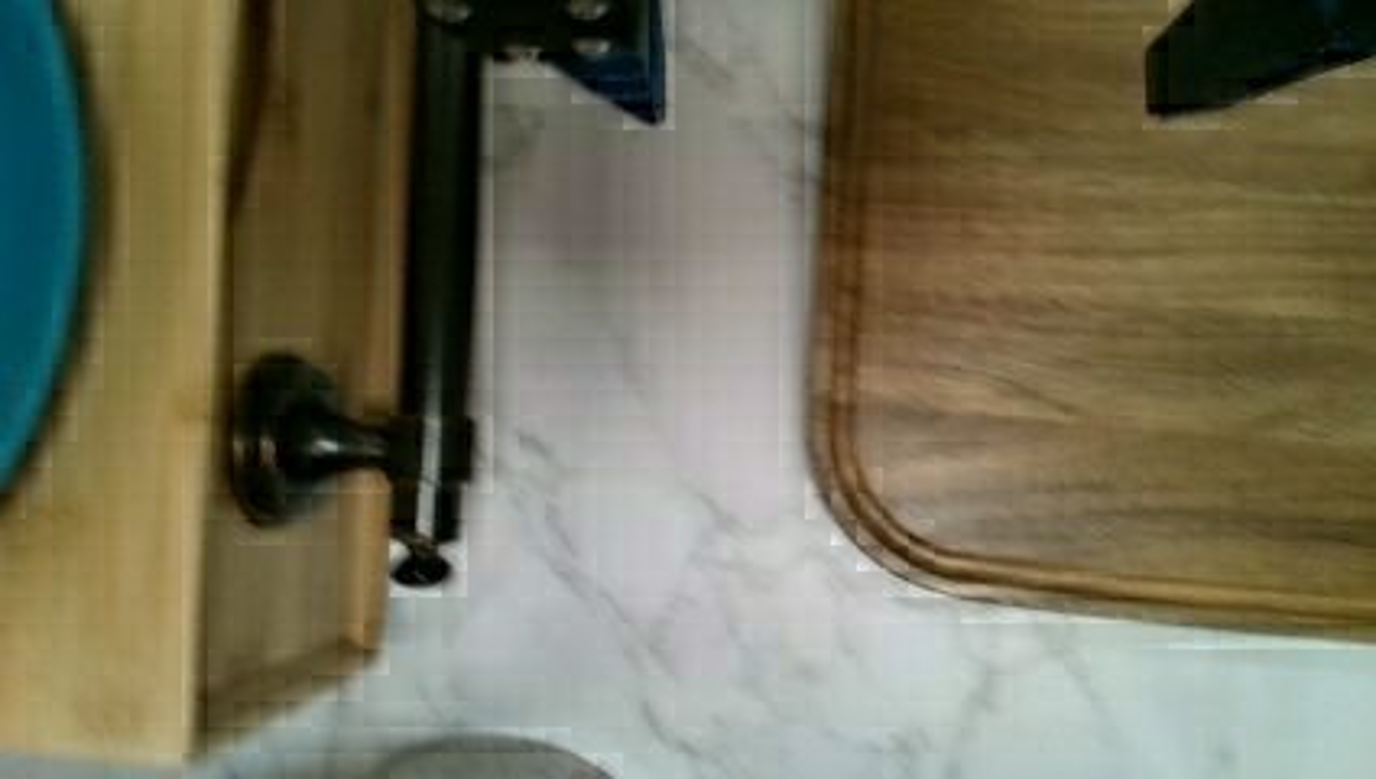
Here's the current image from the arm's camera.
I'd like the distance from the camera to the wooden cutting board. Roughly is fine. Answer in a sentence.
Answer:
The camera is separated from the wooden cutting board by 35 cm.
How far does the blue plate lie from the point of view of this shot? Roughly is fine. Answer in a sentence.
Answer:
The blue plate lies at roughly 24 cm from the camera.
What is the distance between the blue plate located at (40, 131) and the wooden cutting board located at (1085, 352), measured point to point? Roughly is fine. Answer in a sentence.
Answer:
The vector from the blue plate located at (40, 131) to the wooden cutting board located at (1085, 352) has a length of 32 cm.
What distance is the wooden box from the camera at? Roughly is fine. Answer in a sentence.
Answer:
Looking through the camera, the wooden box is about 28 cm away.
